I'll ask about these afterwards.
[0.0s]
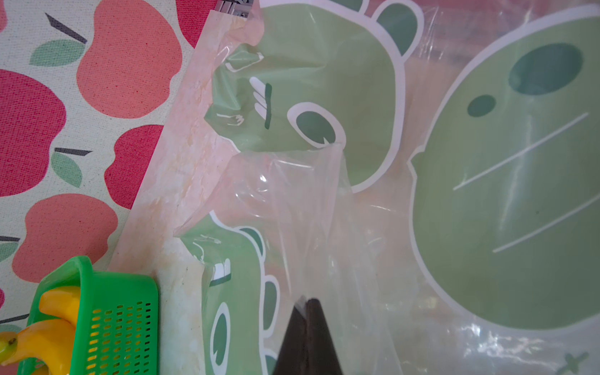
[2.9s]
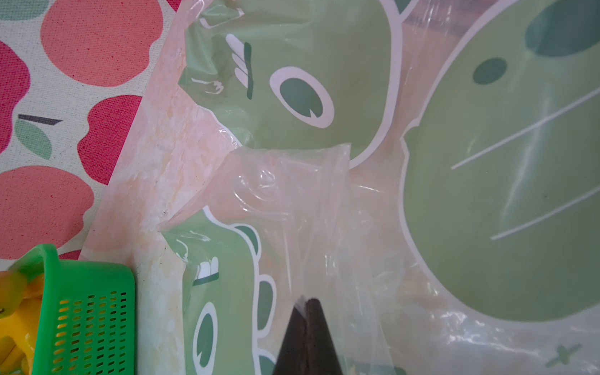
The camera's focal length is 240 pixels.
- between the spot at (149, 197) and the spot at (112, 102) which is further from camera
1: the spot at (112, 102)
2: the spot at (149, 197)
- 1
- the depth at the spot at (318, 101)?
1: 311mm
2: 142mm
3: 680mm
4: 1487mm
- 2
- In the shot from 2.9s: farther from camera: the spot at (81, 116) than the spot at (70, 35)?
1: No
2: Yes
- 2
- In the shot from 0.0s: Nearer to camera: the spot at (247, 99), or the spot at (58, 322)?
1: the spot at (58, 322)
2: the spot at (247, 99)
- 2
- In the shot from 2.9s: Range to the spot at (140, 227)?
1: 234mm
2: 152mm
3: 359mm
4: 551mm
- 3
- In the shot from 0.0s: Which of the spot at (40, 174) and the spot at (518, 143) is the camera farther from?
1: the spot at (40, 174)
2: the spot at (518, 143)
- 1
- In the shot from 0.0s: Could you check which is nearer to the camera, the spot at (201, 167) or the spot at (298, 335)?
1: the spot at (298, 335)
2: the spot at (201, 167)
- 1
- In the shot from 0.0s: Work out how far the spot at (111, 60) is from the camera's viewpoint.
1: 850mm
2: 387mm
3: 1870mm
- 2
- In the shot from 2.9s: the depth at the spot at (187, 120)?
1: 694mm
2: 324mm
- 2
